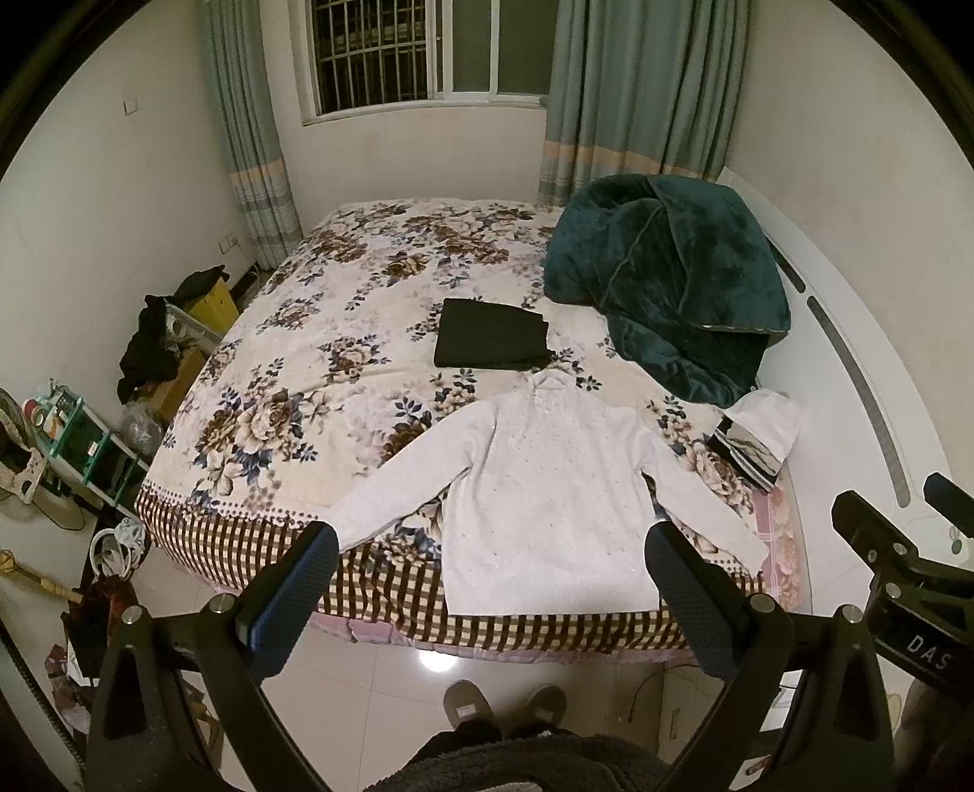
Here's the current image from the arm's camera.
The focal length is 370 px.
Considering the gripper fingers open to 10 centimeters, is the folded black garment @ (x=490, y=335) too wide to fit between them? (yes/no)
yes
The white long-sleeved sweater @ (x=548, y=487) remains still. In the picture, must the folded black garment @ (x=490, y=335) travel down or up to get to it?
down
